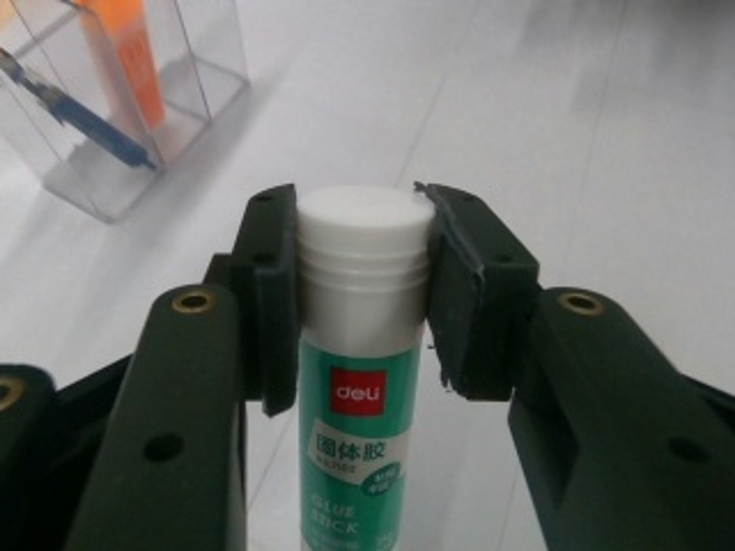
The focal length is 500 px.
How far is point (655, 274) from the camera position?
0.808 feet

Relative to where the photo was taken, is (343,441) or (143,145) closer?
(343,441)

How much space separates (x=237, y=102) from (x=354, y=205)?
0.222m

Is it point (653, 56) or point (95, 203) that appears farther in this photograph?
point (653, 56)

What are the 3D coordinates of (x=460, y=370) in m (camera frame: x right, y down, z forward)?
(0.016, 0.016, 0.088)

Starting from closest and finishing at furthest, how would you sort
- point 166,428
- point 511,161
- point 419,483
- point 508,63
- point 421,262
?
point 166,428
point 421,262
point 419,483
point 511,161
point 508,63

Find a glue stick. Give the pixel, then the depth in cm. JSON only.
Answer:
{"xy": [361, 345], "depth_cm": 9.9}

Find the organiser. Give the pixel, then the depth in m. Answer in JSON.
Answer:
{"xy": [109, 104], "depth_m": 0.209}

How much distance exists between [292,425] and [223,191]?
12.8cm

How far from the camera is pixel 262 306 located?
0.255 feet

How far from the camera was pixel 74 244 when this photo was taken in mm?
239

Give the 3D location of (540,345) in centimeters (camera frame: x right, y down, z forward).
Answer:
(2.6, 1.0, 7.6)

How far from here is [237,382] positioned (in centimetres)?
6.5

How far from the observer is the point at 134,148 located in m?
0.234

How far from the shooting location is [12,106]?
0.598ft

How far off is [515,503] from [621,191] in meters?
0.168

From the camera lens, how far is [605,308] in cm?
8.0

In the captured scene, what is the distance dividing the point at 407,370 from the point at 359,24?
0.958 feet

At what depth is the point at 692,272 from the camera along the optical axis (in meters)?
0.248
